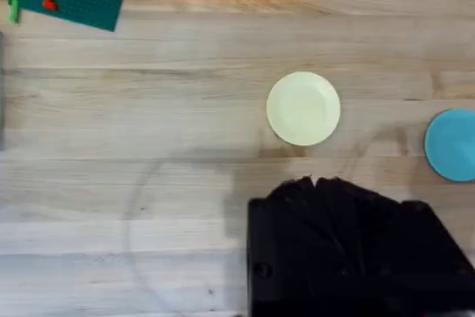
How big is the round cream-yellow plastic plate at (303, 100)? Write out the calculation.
True size ≈ 11.4 cm
Edges: (303, 72), (303, 145)
Size in the image = 145 - 72 = 73 px
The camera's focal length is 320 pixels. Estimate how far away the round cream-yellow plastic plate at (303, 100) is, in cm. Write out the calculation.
Depth = focal length × true size / size in the image = 320 × 11.4 / 73 = 50.0 cm
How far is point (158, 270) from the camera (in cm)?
47.9
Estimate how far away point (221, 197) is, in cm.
48.9
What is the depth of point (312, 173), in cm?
49.8
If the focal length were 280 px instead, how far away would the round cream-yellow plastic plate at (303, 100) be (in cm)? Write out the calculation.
Depth = focal length × true size / size in the image = 280 × 11.4 / 73 = 43.7 cm
